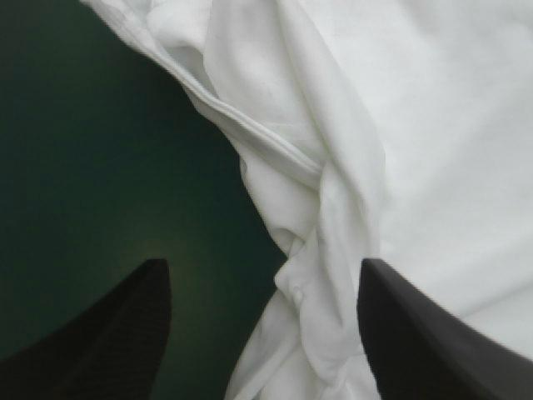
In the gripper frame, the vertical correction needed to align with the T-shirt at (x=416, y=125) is 26 mm up.
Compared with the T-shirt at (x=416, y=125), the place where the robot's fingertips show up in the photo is lower.
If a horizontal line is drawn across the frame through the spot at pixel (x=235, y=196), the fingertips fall below it.
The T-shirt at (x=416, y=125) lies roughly 121 mm from the fingertips.
